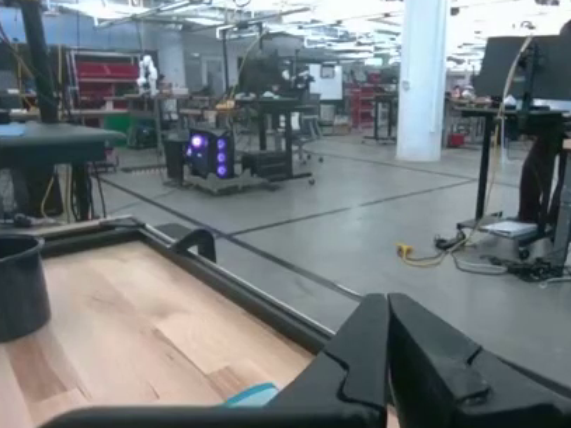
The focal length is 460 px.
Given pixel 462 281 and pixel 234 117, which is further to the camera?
pixel 234 117

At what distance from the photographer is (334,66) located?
18.375 feet

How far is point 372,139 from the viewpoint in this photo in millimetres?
6377

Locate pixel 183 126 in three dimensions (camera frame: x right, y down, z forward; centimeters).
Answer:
(-114.7, -98.9, 541.2)

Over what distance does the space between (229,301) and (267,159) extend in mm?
4349

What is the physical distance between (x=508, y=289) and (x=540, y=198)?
34.11 inches

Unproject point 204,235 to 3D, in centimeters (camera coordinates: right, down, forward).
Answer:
(-12.5, 3.3, 73.5)

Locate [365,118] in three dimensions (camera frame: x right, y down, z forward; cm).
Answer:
(106.9, -126.3, 600.3)

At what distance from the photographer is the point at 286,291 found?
253.6 cm

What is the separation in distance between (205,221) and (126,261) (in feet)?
10.257

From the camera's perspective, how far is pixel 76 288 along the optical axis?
626 millimetres

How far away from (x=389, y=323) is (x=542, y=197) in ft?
10.840

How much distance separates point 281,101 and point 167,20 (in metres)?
1.739

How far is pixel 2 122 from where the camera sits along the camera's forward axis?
1.348m

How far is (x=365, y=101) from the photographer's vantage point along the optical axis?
5889mm

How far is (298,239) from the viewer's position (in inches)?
132.00

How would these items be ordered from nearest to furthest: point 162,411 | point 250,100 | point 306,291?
point 162,411
point 306,291
point 250,100

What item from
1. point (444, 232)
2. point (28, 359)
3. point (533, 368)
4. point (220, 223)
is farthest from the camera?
point (220, 223)

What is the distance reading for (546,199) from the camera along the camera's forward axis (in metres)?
2.890

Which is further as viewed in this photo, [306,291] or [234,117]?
[234,117]

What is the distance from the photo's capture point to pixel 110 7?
17.181 ft

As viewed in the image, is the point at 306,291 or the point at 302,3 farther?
the point at 302,3

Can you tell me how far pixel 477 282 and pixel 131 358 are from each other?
2461 mm
